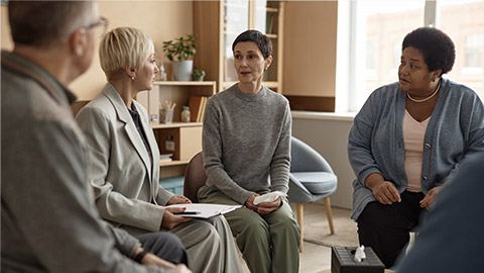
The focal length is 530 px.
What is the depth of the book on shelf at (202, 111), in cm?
464.8
